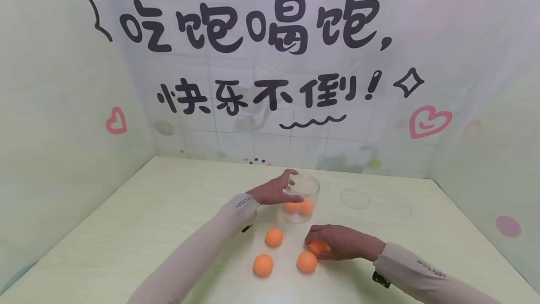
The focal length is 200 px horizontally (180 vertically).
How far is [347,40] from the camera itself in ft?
1.587

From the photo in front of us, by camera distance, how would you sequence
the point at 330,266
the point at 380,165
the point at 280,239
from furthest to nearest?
the point at 380,165
the point at 280,239
the point at 330,266

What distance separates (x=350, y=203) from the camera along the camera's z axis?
59.3 cm

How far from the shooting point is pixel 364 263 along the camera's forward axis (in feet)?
1.394

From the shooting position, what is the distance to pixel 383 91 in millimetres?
557

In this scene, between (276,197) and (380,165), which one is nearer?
(276,197)

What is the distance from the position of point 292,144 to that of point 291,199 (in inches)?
10.63

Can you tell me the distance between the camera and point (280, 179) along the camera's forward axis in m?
0.481

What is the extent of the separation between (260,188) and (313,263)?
0.200 metres

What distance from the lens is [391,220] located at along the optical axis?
0.557 m

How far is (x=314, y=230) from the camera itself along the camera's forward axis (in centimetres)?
43.7

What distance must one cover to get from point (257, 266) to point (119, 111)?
0.540 meters

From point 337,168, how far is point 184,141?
54.1cm

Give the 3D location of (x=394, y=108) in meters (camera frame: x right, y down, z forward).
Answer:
(0.337, -0.135, 0.581)

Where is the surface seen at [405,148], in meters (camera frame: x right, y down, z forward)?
(0.412, -0.005, 0.650)

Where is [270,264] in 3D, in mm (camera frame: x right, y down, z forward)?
(-14, 252, 405)

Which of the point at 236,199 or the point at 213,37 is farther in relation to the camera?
the point at 213,37

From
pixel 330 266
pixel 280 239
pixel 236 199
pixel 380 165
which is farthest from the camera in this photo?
pixel 380 165

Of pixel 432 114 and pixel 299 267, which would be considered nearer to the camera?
pixel 299 267

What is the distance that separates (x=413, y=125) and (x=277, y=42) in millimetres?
469

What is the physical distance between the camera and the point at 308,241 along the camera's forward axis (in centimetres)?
45.0

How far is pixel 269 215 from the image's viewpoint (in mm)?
535

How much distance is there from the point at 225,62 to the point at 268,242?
1.645ft
